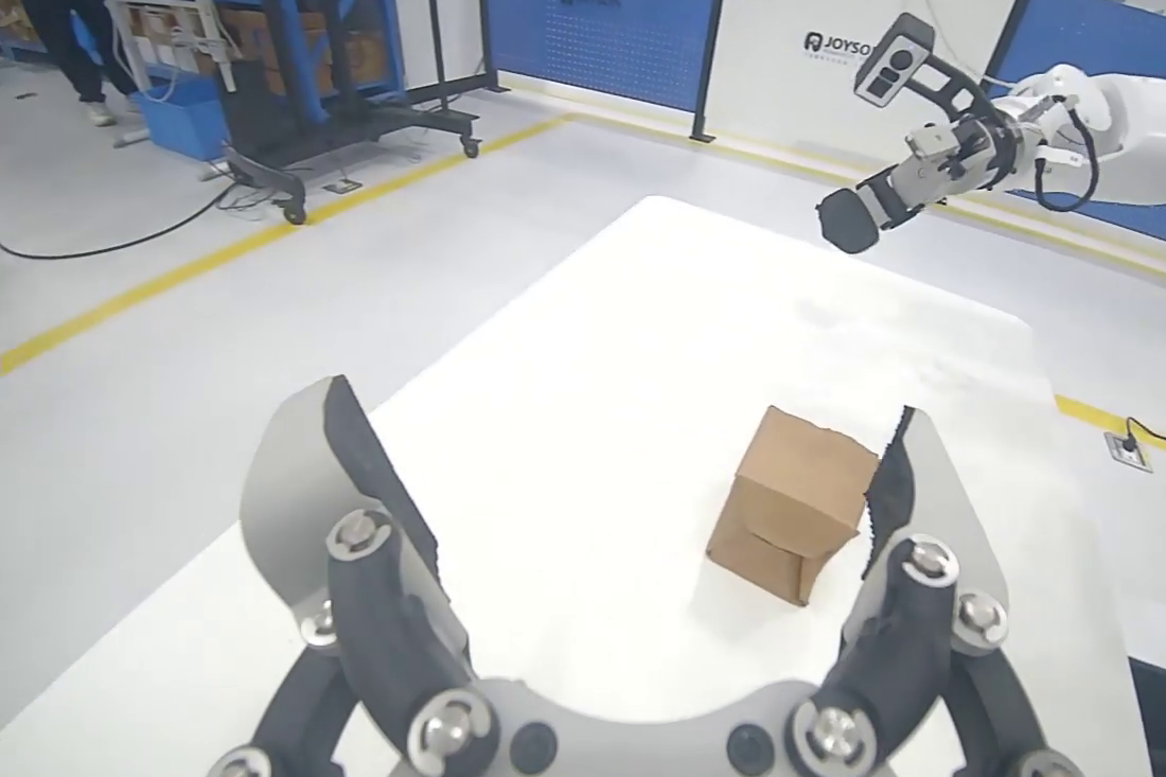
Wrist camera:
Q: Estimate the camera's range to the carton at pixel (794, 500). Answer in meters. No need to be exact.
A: 0.29 meters
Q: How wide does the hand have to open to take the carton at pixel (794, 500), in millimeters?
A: 73 millimeters
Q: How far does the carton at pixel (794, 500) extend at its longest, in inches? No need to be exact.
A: 5 inches
